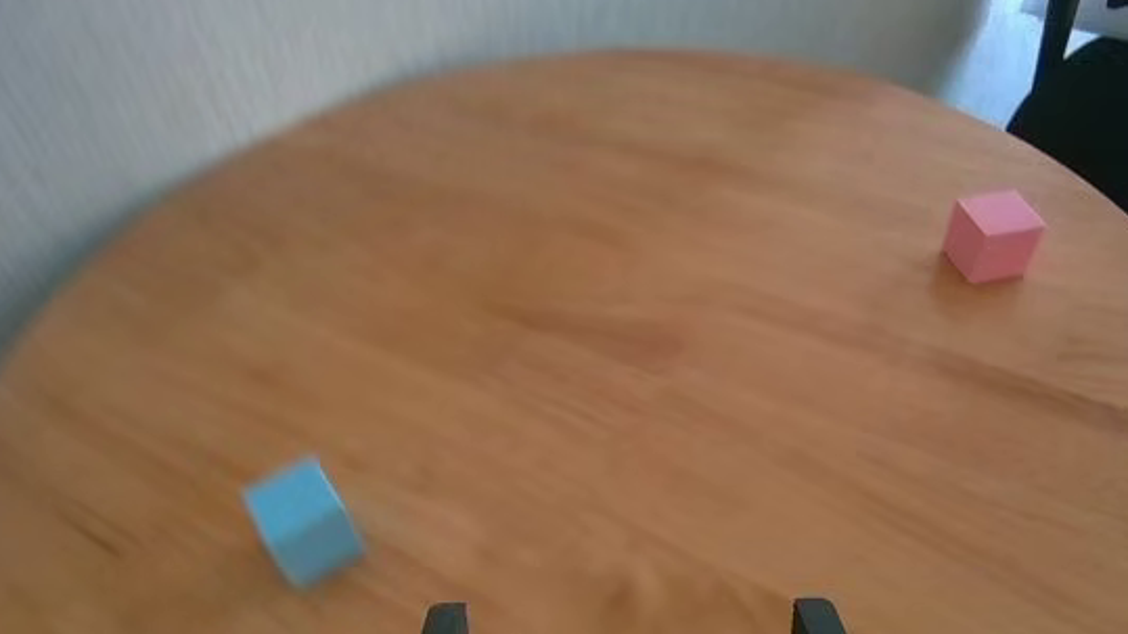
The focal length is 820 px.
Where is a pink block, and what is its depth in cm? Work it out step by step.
Location: (995, 231)
Endpoints: (987, 196), (1000, 278)
Size in pixels = sqrt((1000 - 987)^2 + (278 - 196)^2) = 83 px
Real size ≈ 4.0 cm
Depth = focal length * real size / size in pixels = 820 * 4.0 / 83 = 39.5 cm
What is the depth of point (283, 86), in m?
0.550
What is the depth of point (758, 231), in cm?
44.4
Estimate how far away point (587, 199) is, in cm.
47.7
